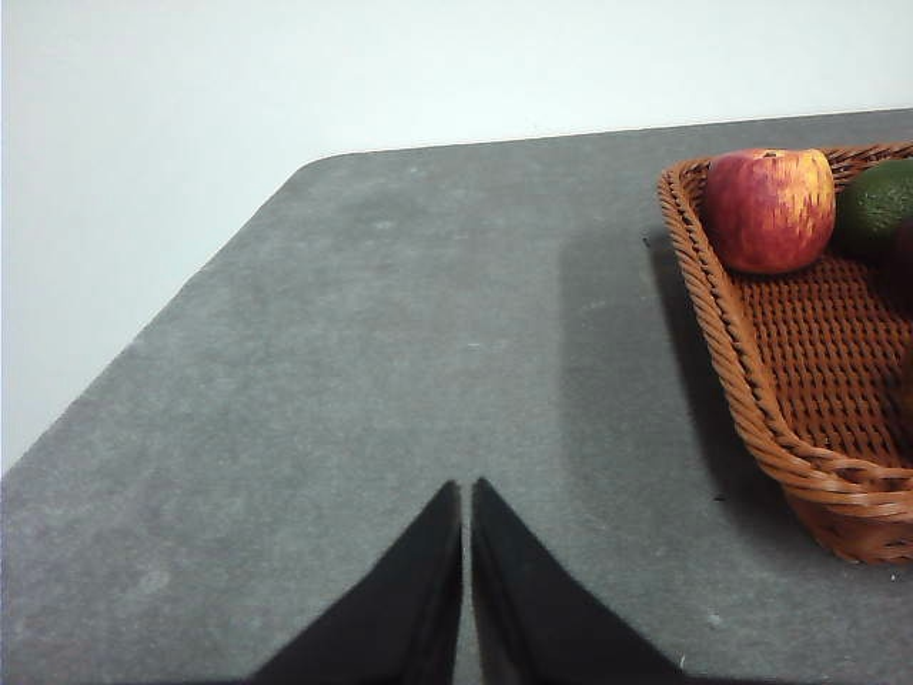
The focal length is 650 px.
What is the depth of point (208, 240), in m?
0.80
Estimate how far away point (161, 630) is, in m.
0.24
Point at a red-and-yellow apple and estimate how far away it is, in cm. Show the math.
Location: (768, 199)
Opposite edges: (768, 149), (768, 273)
Apparent size = 273 − 149 = 124 px
Actual size ≈ 6.8 cm
Depth = focal length × actual size ÷ apparent size = 650 × 6.8 ÷ 124 = 35.6 cm
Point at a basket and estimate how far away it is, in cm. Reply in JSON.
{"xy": [806, 346], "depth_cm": 32.2}
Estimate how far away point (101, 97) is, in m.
0.72
